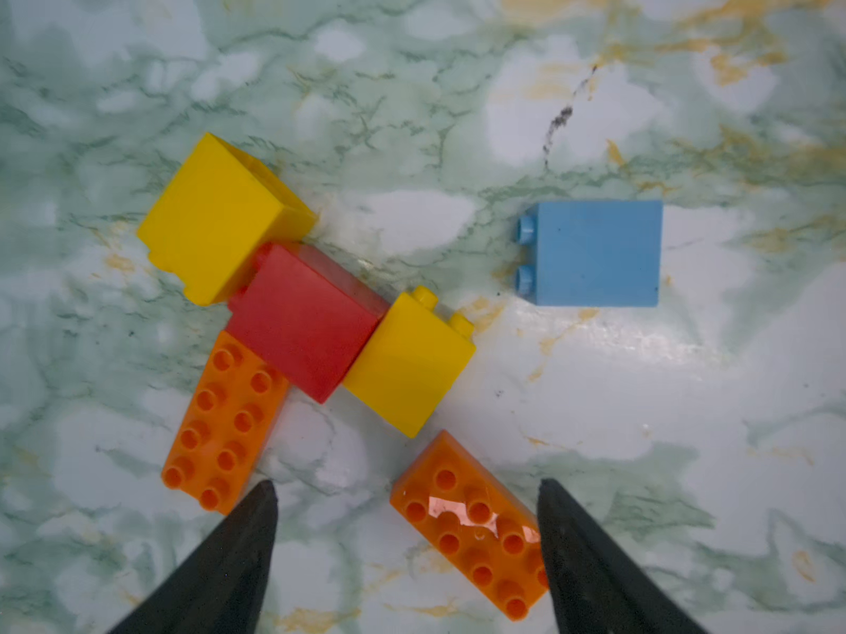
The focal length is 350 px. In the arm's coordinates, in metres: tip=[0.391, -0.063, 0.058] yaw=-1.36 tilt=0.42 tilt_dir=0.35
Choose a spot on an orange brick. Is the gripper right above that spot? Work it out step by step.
Orange brick: pixel (448, 496)
Going straight down, the gripper lands at: (405, 444)
Gap right in the picture ~ 0.016 m
Gap up in the picture ~ -0.021 m
Picture right, in the arm's axes = (cos(yaw), sin(yaw)) = (cos(-1.36), sin(-1.36)) = (0.209, -0.978)
Picture up, in the arm's axes = (-sin(yaw), cos(yaw)) = (0.978, 0.209)
Move = gap right * picture right + gap up * picture up = 0.016 * (0.209, -0.978) + (-0.021) * (0.978, 0.209) = (-0.017, -0.020) m
Target = tip + move = (0.391, -0.063) + (-0.017, -0.020) = (0.374, -0.083) m
Distance to move = sqrt((-0.017)**2 + (-0.020)**2) = 0.026 m
Lined up (within 0.02 m)? 0.026 >= 0.02, so no
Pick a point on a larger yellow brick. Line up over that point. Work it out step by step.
Larger yellow brick: pixel (416, 353)
Going straight down, the gripper lands at: (405, 444)
Gap right in the picture ~ 0.005 m
Gap up in the picture ~ 0.031 m
Picture right, in the arm's axes = (cos(yaw), sin(yaw)) = (cos(-1.36), sin(-1.36)) = (0.209, -0.978)
Picture up, in the arm's axes = (-sin(yaw), cos(yaw)) = (0.978, 0.209)
Move = gap right * picture right + gap up * picture up = 0.005 * (0.209, -0.978) + 0.031 * (0.978, 0.209) = (0.031, 0.002) m
Target = tip + move = (0.391, -0.063) + (0.031, 0.002) = (0.422, -0.061) m
Distance to move = sqrt(0.031**2 + 0.002**2) = 0.031 m
Lined up before moving (within 0.02 m)? 0.031 >= 0.02, so no
